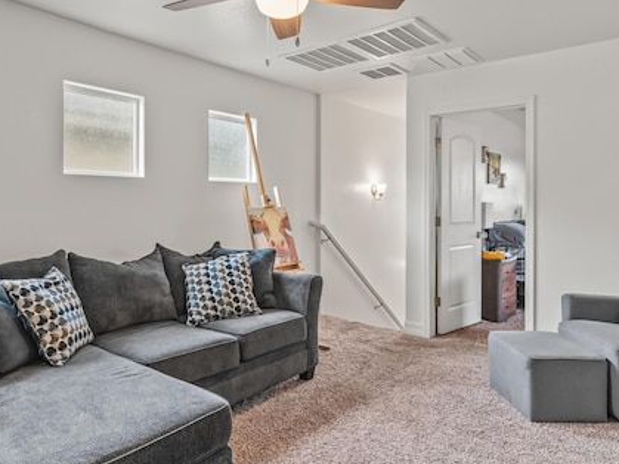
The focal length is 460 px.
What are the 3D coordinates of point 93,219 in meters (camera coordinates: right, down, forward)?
(-1.47, -0.09, 3.03)

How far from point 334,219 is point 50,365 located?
3.60 meters

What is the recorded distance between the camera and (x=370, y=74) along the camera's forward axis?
433 centimetres

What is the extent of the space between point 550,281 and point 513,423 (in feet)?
5.32

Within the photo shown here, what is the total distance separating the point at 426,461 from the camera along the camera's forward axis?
217 cm

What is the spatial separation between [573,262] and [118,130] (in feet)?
11.7

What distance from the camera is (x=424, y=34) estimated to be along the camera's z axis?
3.39m

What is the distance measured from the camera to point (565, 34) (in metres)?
3.49

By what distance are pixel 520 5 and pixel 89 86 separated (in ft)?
9.07

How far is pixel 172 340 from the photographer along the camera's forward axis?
7.87ft

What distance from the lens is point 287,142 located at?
471 cm

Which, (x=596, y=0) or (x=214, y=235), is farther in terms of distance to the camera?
(x=214, y=235)

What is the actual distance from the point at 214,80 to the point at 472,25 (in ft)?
6.53

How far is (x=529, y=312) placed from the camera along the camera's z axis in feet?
12.9

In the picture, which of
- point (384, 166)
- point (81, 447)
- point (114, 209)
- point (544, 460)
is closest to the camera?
point (81, 447)

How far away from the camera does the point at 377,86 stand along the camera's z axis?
15.7 feet

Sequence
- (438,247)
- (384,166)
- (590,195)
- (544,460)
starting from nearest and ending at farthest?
(544,460), (590,195), (438,247), (384,166)

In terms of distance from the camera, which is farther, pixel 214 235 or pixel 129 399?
pixel 214 235

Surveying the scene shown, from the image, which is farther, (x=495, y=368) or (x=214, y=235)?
(x=214, y=235)

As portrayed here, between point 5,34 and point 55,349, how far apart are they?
1.87 metres

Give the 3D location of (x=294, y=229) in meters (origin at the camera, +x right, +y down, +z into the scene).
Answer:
(-0.17, -0.02, 4.86)

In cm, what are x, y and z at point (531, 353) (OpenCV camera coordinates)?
(122, 68, 271)

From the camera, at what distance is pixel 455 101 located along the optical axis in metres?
4.27
